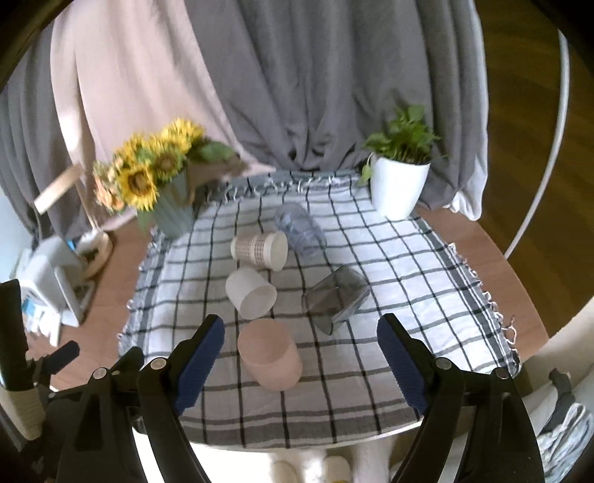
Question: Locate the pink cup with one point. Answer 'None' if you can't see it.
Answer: (x=270, y=357)

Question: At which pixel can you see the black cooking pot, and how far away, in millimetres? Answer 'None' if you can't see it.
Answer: None

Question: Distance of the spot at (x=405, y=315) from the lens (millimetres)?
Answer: 346 millimeters

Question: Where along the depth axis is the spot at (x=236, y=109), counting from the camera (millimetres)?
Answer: 500 millimeters

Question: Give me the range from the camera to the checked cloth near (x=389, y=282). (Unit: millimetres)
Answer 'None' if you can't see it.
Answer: 395 millimeters

